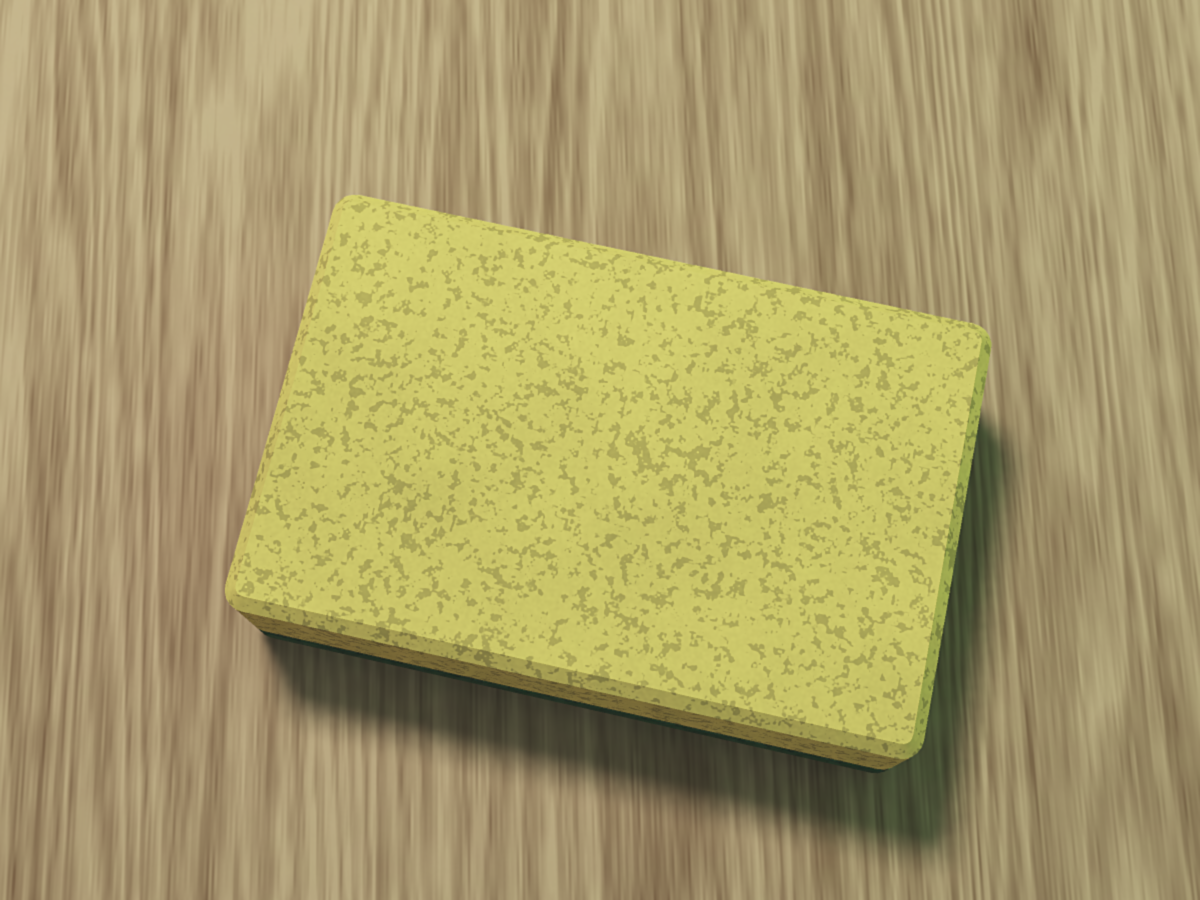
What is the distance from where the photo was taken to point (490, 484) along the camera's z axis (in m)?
0.262

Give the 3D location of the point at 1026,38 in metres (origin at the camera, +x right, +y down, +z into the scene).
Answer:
(0.078, -0.075, 0.313)

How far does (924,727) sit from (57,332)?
161mm

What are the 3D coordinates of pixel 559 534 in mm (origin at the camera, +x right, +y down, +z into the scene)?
(-6, 13, 259)

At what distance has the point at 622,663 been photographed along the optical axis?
25.4cm

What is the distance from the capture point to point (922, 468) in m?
0.262

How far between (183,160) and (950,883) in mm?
181

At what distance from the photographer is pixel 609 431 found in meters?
0.264

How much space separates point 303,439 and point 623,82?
0.310 ft

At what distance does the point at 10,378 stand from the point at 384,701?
87mm

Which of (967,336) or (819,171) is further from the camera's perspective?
(819,171)

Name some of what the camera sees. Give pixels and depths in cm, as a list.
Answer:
- sponge (617, 483): 26.2 cm

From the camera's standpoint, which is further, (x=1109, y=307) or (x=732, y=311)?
(x=1109, y=307)

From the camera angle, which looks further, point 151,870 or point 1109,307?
point 1109,307

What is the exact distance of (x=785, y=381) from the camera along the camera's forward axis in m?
0.266

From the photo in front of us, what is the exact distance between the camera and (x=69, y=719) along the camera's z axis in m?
0.279

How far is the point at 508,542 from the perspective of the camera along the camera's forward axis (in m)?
0.259

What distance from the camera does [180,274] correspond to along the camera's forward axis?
300mm
